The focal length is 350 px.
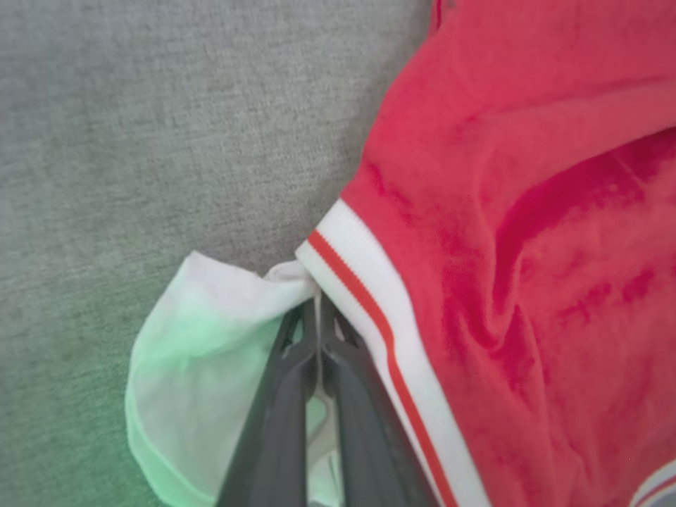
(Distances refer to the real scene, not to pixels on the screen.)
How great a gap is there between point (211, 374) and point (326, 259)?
0.141ft

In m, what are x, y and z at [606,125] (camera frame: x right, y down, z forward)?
(0.093, -0.044, 0.121)

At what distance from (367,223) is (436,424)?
6.3 cm

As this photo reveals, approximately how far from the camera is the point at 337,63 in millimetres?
112

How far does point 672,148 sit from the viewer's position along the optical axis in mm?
134

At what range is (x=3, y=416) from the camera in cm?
8.2

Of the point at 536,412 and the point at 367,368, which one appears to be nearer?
the point at 367,368

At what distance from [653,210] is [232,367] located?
15.9 cm

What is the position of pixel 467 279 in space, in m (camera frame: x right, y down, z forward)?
(0.039, 0.008, 0.108)

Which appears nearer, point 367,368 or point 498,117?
point 367,368

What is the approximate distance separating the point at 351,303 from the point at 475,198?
0.05 m

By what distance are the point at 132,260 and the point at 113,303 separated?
0.042 ft

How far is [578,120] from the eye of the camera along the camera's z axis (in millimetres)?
118

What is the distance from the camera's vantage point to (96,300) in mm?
89

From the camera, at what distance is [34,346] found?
0.277ft

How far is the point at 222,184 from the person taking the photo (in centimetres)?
10.0

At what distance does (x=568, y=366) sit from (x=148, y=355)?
0.13 metres

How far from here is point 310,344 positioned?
0.254 feet

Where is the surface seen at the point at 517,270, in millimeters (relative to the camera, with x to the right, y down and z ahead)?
(57, 5, 114)

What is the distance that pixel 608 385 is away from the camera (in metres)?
0.13

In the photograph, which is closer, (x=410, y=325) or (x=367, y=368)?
(x=367, y=368)
